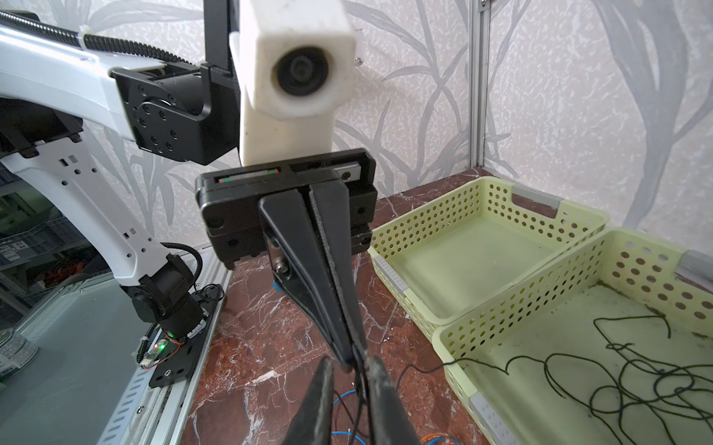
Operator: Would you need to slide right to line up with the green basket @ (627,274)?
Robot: yes
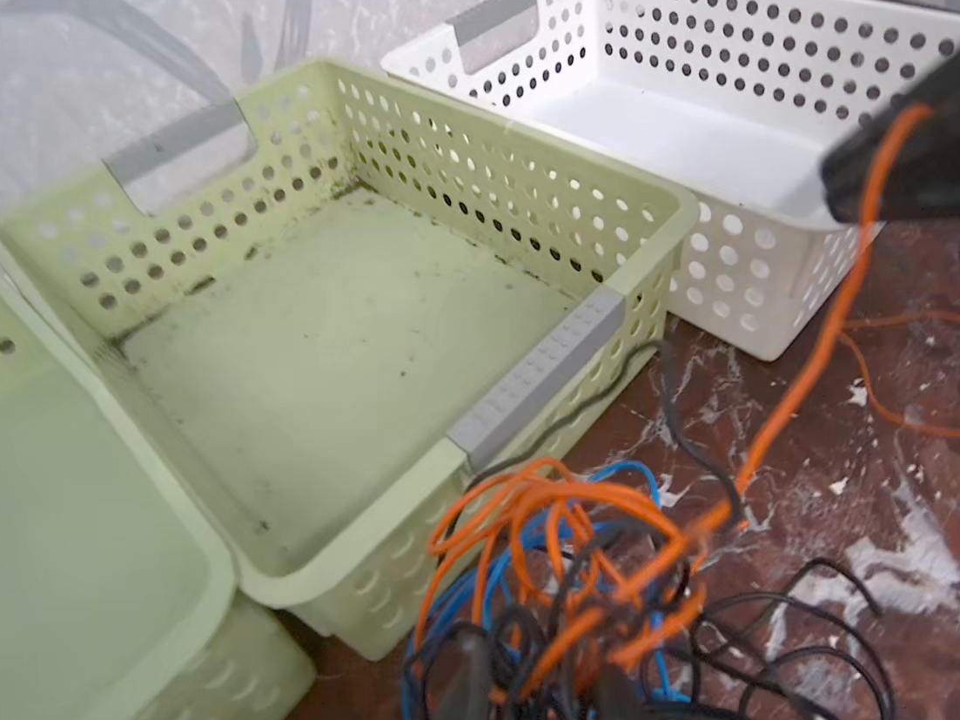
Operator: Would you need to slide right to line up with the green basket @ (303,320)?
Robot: no
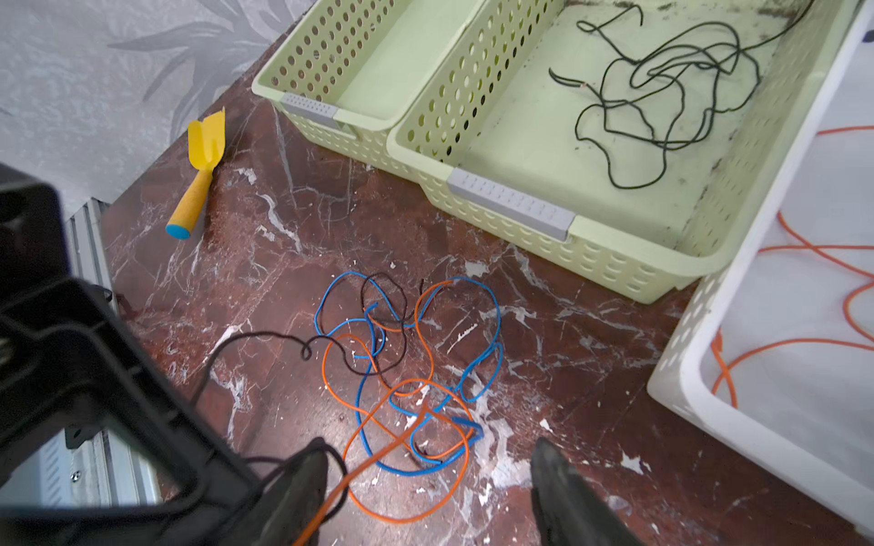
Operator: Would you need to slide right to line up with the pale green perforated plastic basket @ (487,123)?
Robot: yes
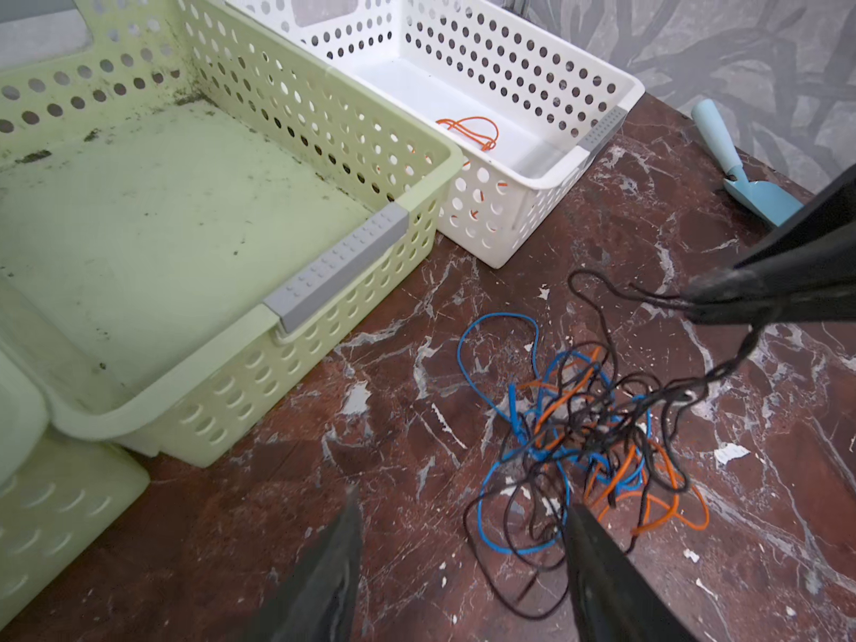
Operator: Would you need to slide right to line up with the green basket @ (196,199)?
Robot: no
